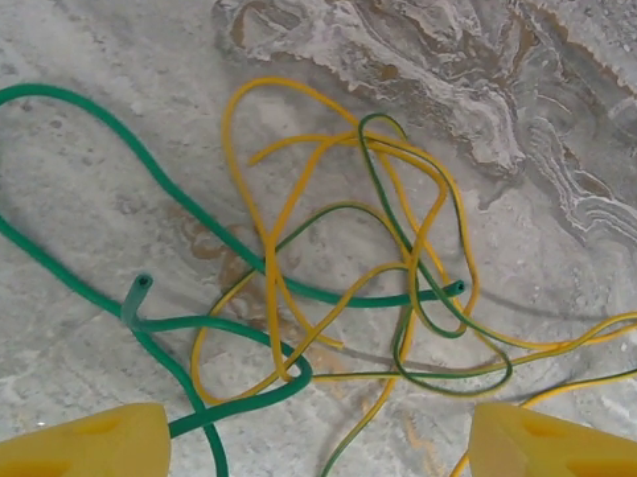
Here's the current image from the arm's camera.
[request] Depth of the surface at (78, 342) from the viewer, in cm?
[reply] 13.7 centimeters.
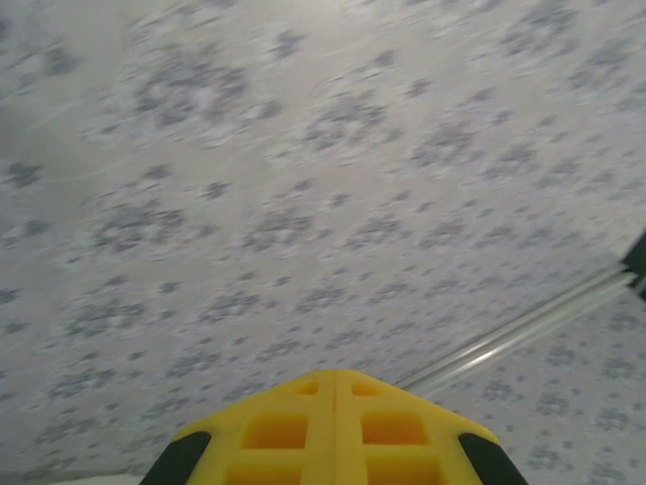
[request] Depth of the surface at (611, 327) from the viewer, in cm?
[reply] 70.2 centimeters.
